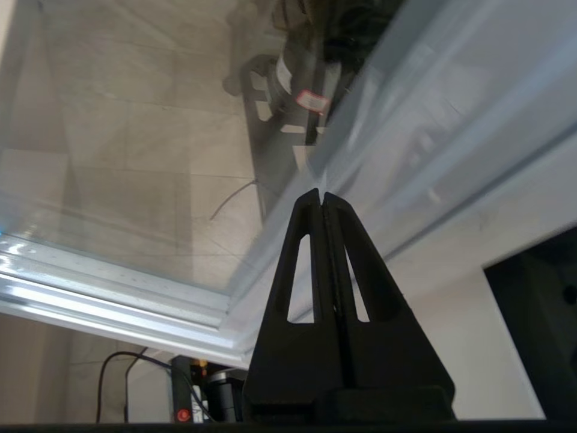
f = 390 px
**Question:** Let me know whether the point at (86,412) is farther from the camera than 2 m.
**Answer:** no

